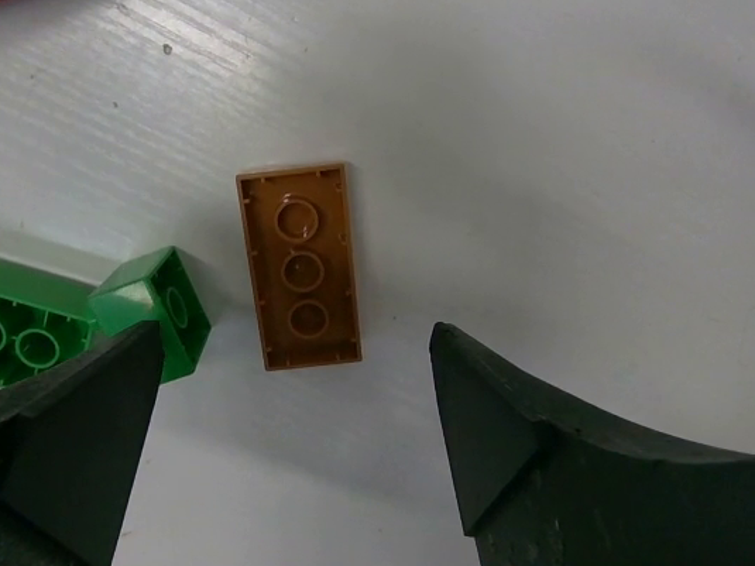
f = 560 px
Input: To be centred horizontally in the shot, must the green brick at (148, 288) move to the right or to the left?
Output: right
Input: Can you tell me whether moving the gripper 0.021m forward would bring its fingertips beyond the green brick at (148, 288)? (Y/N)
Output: Y
